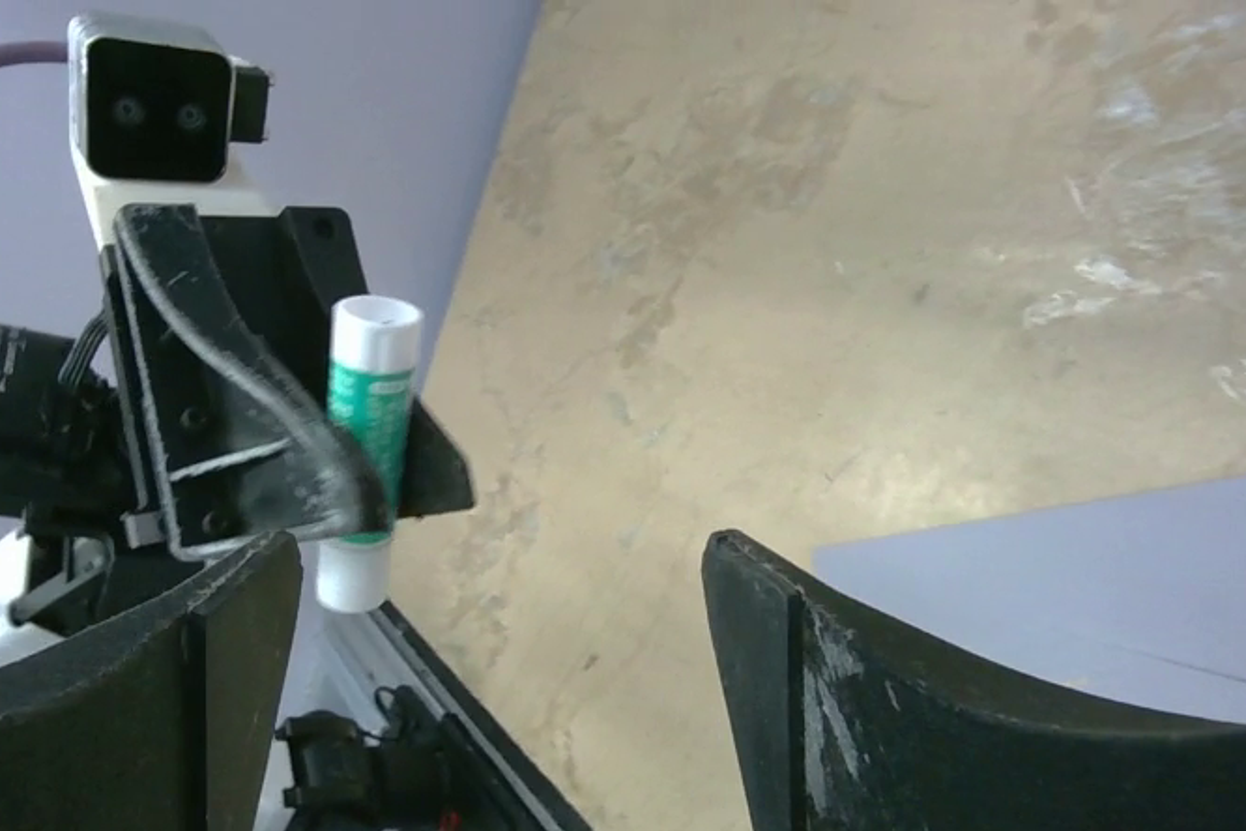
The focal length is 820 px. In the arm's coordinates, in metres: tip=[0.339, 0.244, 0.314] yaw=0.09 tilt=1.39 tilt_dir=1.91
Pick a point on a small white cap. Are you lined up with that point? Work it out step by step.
Small white cap: at (354, 566)
Going straight down, the gripper lands at: (1136, 725)
Error right in the picture: about -0.063 m
Error up in the picture: about 0.024 m
Picture right, in the arm's axes = (cos(yaw), sin(yaw)) = (cos(0.09), sin(0.09)) = (0.996, 0.090)
Picture up, in the arm's axes = (-sin(yaw), cos(yaw)) = (-0.090, 0.996)
Move = error right * picture right + error up * picture up = -0.063 * (0.996, 0.090) + 0.024 * (-0.090, 0.996) = (-0.065, 0.018) m
Goal = tip + move = (0.339, 0.244) + (-0.065, 0.018) = (0.274, 0.262) m
Length of the move = sqrt((-0.065)^2 + 0.018^2) = 0.067 m
Lined up (within 0.02 m)? 0.067 >= 0.02, so no
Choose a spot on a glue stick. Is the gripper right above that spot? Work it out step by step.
Glue stick: at (376, 322)
Going straight down, the gripper lands at: (1136, 725)
Error right in the picture: about -0.022 m
Error up in the picture: about 0.066 m
Picture right, in the arm's axes = (cos(yaw), sin(yaw)) = (cos(0.09), sin(0.09)) = (0.996, 0.090)
Picture up, in the arm's axes = (-sin(yaw), cos(yaw)) = (-0.090, 0.996)
Move = error right * picture right + error up * picture up = -0.022 * (0.996, 0.090) + 0.066 * (-0.090, 0.996) = (-0.028, 0.064) m
Goal = tip + move = (0.339, 0.244) + (-0.028, 0.064) = (0.311, 0.308) m
Length of the move = sqrt((-0.028)^2 + 0.064^2) = 0.070 m
Lined up (within 0.02 m)? 0.070 >= 0.02, so no
